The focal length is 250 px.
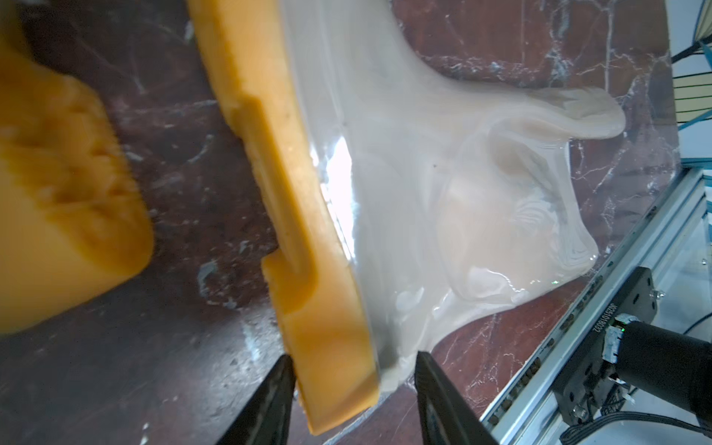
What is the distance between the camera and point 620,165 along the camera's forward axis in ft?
0.927

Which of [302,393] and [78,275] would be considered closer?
[78,275]

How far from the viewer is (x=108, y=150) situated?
93 mm

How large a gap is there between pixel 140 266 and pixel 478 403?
9.91 inches

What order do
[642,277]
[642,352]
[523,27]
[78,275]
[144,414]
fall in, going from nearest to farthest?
[78,275]
[144,414]
[523,27]
[642,352]
[642,277]

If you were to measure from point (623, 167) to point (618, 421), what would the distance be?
0.267m

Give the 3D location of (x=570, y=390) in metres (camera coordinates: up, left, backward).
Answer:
(-0.159, -0.216, -0.254)

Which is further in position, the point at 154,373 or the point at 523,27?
the point at 523,27

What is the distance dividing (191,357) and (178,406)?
2.2cm

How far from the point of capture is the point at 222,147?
120 millimetres

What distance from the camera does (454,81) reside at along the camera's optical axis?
0.570 feet

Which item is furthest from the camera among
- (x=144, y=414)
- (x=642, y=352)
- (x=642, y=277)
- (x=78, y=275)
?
(x=642, y=277)

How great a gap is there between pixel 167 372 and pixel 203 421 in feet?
0.102

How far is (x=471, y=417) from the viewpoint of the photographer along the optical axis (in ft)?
0.212

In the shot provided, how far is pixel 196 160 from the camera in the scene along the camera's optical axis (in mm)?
116

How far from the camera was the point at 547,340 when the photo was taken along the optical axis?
0.888 feet

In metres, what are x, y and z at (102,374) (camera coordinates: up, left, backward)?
(-0.062, 0.109, -0.107)

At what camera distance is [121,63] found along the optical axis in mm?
102

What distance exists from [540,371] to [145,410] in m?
0.328

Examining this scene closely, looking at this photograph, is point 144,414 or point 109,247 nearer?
point 109,247

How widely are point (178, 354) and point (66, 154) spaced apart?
88mm

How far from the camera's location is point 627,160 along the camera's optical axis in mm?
289

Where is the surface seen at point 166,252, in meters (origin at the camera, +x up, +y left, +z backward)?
(-0.013, 0.086, -0.113)
